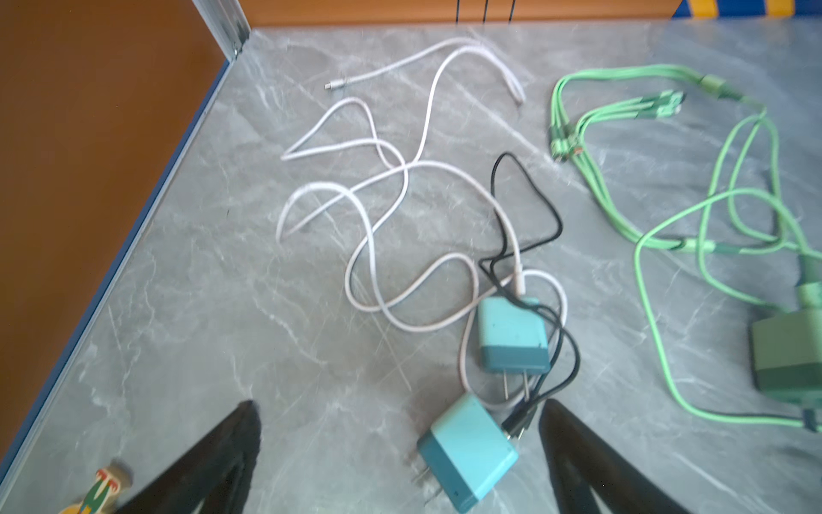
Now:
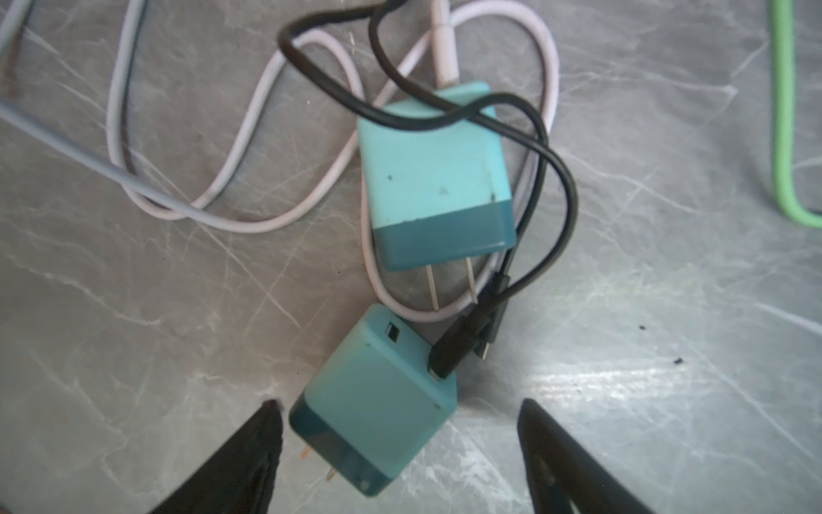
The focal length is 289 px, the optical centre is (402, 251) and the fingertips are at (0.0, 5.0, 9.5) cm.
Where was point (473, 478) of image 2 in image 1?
out of view
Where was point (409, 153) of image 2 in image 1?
[503, 316]
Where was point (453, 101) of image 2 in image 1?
[524, 302]
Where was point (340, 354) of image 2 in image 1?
[455, 410]
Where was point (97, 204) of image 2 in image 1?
[320, 289]
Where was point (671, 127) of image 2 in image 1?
[617, 343]
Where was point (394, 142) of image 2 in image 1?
[498, 310]
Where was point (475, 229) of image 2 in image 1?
[531, 357]
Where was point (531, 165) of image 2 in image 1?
[556, 336]
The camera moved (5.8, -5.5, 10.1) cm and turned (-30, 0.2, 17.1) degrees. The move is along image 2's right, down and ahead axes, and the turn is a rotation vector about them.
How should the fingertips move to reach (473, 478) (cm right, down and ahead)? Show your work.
Same point in image 1: out of view, so can't triangulate
Depth ≈ 11.6 cm
Right of the camera ≈ 2.9 cm
Down from the camera ≈ 8.6 cm
From the fingertips = (right, down, depth) - fingertips = (2.9, 8.6, 11.6) - (0.0, 5.0, 9.5) = (2.9, 3.6, 2.1) cm
Between the fingers? no
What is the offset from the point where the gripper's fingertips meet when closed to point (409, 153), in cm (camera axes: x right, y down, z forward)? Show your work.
Same point in image 1: (503, 316)
Lens distortion: small
Without the rotation = (503, 316) rotated by (30, -0.2, -17.1) degrees = (499, 128)
Shift in x = 499 - 409 = 90 px
Pixels from centre = 499 - 402 = 97 px
Depth = (focal length * move right - pixels from centre * move ahead) / shift = (289 * 5.8 - 97 * 10.1) / 90 = (1676.2 - 979.7) / 90 = 696.5 / 90 = 7.7 cm
Right of the camera = (x - centre x) * depth / focal length = (409 - 402) * 7.7 / 289 = 0.2 cm
Down from the camera = (y - centre y) * depth / focal length = (153 - 251) * 7.7 / 289 = -2.6 cm
From the fingertips = (right, down, depth) - fingertips = (0.2, -2.6, 7.7) - (0.0, 5.0, 9.5) = (0.2, -7.6, -1.8) cm
Between the fingers? no
